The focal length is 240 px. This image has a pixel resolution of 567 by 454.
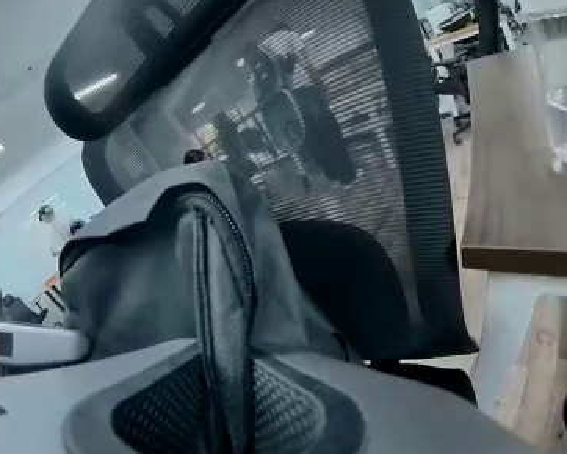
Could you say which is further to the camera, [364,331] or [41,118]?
[41,118]

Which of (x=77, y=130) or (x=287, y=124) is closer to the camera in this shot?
(x=287, y=124)

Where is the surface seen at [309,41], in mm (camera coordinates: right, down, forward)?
(31, -168, 187)

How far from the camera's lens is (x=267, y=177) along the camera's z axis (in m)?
0.258

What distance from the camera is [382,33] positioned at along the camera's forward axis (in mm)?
166

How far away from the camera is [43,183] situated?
2.859 m

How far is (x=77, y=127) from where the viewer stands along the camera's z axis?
0.257 metres

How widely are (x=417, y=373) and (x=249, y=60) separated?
0.468 metres

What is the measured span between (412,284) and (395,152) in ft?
0.446

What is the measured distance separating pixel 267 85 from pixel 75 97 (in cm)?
28.8

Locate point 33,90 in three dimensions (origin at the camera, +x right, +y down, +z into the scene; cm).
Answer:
(-389.2, -231.1, 215.8)

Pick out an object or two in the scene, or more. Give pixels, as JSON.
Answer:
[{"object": "bag", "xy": [122, 263]}, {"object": "mesh backrest", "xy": [348, 100]}]

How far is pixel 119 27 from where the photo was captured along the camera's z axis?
0.647 ft

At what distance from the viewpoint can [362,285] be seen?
0.883 ft

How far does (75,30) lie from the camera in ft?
0.645

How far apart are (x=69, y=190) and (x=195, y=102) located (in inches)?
189.88

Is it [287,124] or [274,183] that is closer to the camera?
[287,124]

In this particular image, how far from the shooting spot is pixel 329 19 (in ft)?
0.568
